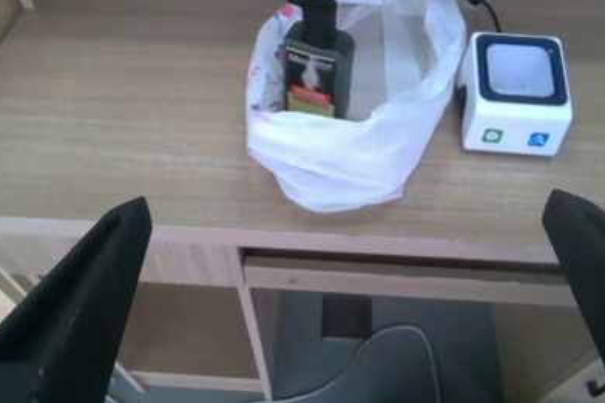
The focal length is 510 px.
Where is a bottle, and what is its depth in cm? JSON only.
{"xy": [320, 47], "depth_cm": 46.7}
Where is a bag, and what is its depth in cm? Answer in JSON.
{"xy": [340, 162], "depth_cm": 44.2}
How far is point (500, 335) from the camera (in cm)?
113.4
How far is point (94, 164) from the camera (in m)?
0.520
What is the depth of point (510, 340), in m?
1.071
